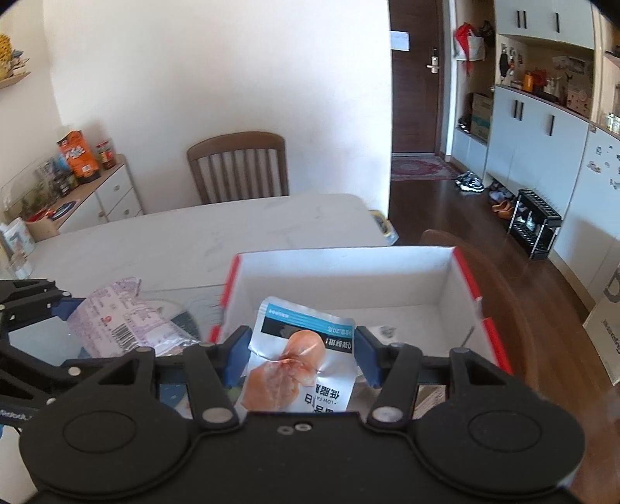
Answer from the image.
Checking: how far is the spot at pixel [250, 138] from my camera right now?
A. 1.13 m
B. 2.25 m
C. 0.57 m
A
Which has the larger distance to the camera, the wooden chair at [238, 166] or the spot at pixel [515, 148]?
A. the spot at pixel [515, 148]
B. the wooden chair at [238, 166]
A
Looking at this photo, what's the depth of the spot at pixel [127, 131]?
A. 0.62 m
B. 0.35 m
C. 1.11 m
C
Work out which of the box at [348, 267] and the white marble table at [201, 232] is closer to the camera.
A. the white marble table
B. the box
B
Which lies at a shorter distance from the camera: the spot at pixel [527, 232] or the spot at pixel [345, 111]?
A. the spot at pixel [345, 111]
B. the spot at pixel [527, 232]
A
